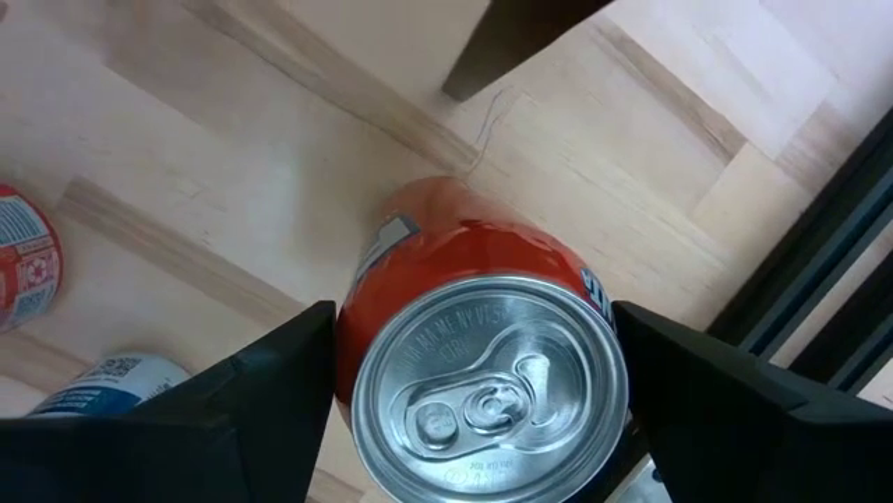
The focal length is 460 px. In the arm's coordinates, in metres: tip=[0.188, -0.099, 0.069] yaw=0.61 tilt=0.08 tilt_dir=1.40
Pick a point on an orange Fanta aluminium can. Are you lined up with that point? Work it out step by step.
Orange Fanta aluminium can: pixel (480, 370)
Where the gripper would land: (490, 327)
Gap right in the picture ≈ -0.005 m
Gap up in the picture ≈ 0.003 m
Picture right, in the arm's axes = (cos(yaw), sin(yaw)) = (cos(0.61), sin(0.61)) = (0.820, 0.573)
Picture up, in the arm's axes = (-sin(yaw), cos(yaw)) = (-0.573, 0.820)
Move = gap right * picture right + gap up * picture up = -0.005 * (0.820, 0.573) + 0.003 * (-0.573, 0.820) = (-0.006, 0.000) m
Target = tip + move = (0.188, -0.099) + (-0.006, 0.000) = (0.182, -0.099) m
Length of the move = sqrt((-0.006)^2 + 0.000^2) = 0.006 m
Lined up (within 0.02 m)? 0.006 < 0.02, so yes
